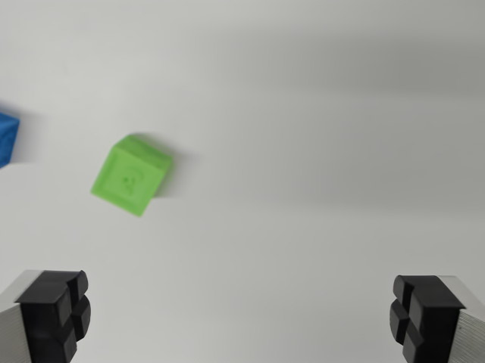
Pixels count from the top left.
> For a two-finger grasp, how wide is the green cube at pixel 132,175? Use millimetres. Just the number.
56
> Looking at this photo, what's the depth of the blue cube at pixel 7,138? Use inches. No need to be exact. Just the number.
15
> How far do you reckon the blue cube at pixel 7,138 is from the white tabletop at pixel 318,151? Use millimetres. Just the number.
323
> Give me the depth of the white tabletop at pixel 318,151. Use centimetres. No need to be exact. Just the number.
42
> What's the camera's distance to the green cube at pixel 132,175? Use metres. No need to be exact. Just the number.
0.37
